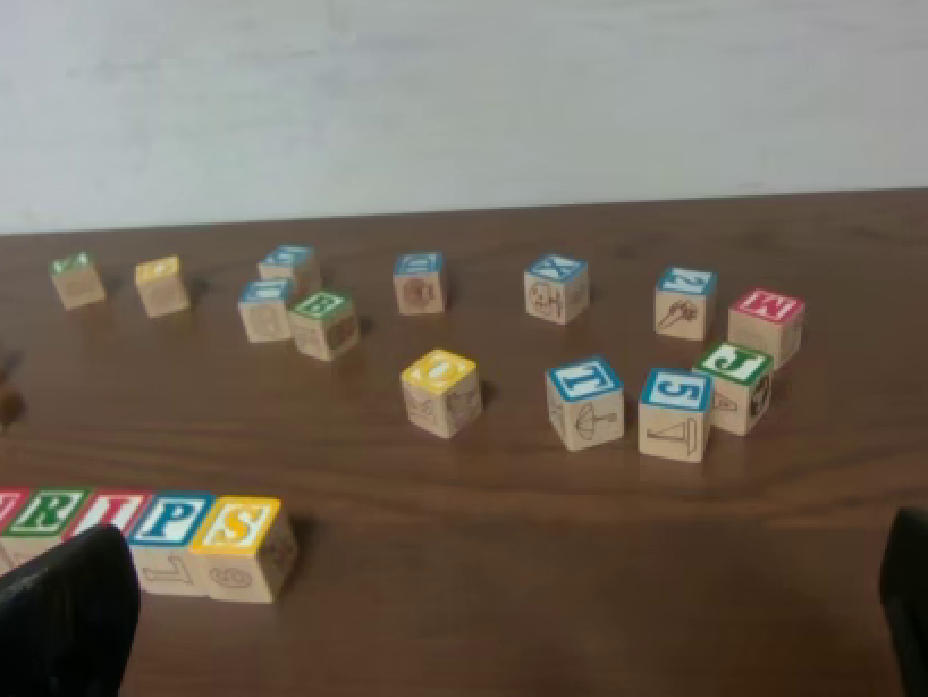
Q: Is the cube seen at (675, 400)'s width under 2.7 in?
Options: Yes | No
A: Yes
